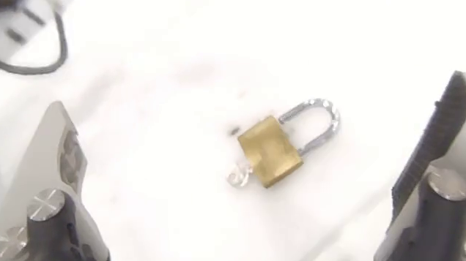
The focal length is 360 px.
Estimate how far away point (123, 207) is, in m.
0.296
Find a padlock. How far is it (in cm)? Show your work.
Location: (270, 151)
Opposite edges: (227, 180), (334, 105)
Size in the image = √((334 − 227)² + (180 − 105)²) = 131 px
Real size ≈ 10.0 cm
Depth = focal length × real size / size in the image = 360 × 10.0 / 131 = 27.5 cm
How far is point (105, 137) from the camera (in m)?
0.339
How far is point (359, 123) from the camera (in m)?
0.258
